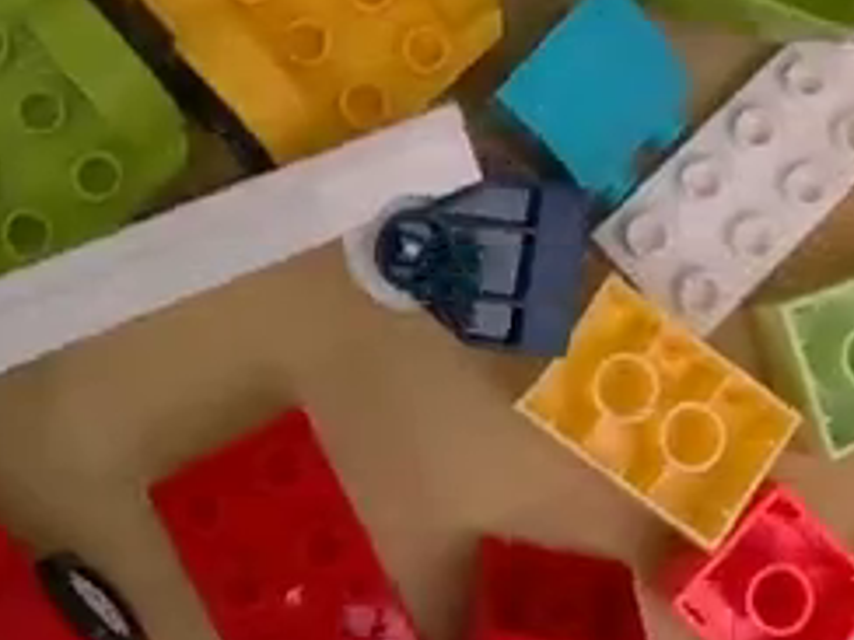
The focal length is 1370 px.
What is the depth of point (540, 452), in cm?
28.1
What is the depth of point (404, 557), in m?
0.27
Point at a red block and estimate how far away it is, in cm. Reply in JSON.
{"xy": [267, 533], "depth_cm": 25.1}
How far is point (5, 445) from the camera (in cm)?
26.5
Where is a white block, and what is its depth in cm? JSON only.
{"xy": [257, 222], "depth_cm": 23.8}
